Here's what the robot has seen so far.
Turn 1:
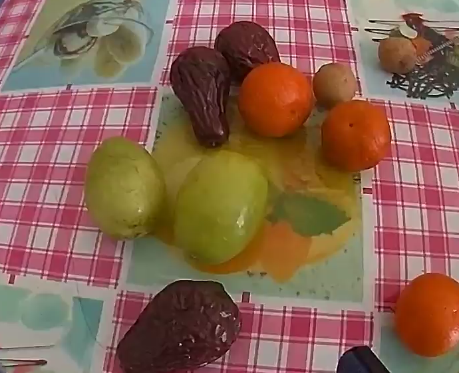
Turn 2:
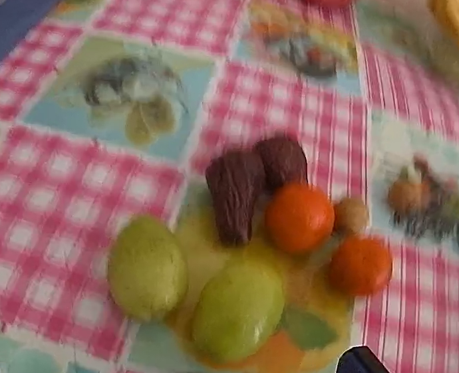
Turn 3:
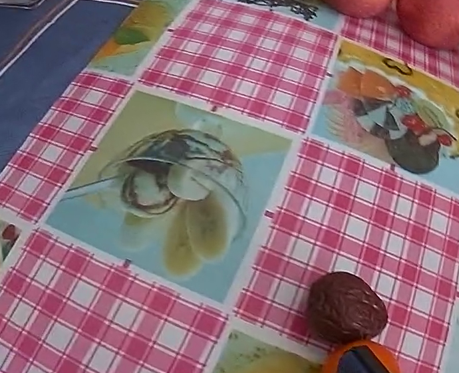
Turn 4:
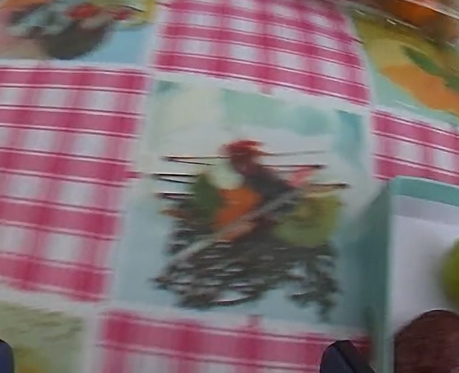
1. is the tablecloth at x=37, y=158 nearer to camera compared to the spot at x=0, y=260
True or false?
false
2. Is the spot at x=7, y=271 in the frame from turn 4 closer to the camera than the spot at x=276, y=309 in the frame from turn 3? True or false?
true
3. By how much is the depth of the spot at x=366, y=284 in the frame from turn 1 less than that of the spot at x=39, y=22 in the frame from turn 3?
14.5 centimetres
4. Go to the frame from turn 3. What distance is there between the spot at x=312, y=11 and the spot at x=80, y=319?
~31.8 centimetres
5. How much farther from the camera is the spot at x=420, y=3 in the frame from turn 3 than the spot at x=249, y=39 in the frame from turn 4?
7.1 centimetres
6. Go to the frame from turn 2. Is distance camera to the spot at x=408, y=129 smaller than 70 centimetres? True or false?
true
